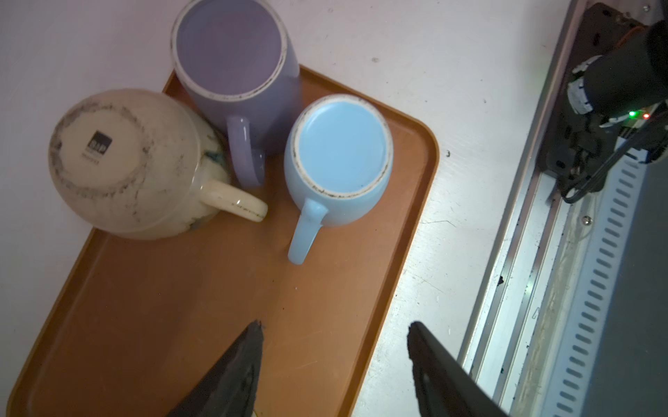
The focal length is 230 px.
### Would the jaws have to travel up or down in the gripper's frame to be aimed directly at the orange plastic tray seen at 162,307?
down

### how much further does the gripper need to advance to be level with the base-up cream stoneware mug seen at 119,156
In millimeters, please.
71 millimeters

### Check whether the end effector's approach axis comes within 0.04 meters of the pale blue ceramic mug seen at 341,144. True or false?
false

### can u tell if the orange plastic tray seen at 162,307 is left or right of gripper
left

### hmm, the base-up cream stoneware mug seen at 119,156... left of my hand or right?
left

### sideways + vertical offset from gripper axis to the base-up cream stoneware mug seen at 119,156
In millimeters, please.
126 millimeters to the left; 50 millimeters up

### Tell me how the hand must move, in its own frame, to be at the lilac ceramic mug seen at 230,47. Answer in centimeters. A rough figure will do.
7 centimeters to the left; 11 centimeters up; 11 centimeters forward

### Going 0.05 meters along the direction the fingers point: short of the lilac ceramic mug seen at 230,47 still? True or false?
true

